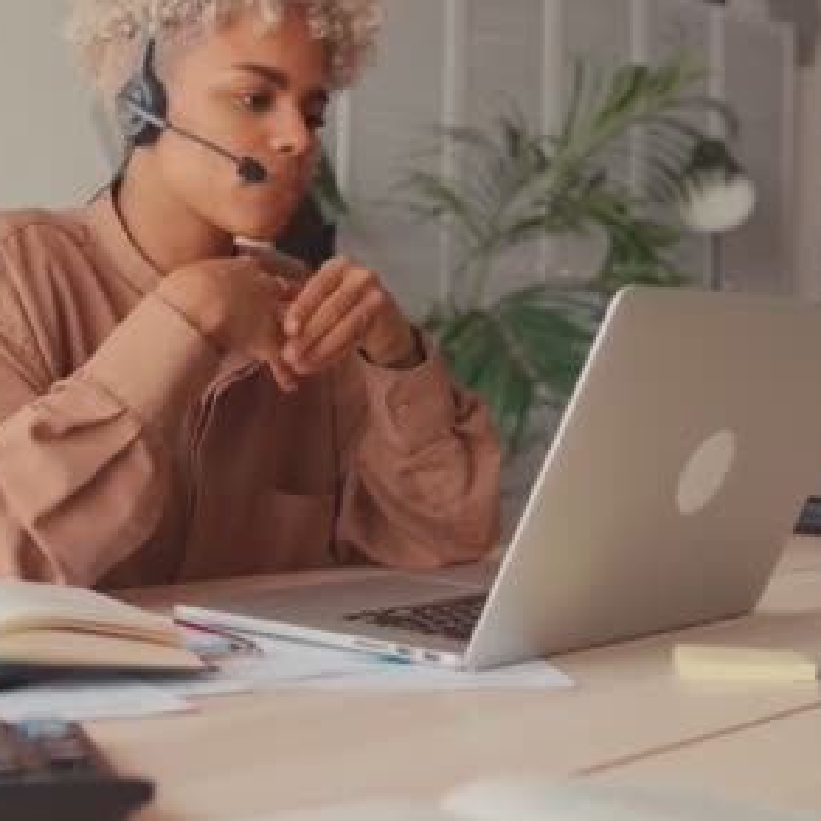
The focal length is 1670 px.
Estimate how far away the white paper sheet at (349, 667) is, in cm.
109.8
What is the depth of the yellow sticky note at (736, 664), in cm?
113.3
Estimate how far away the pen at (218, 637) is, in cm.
122.1
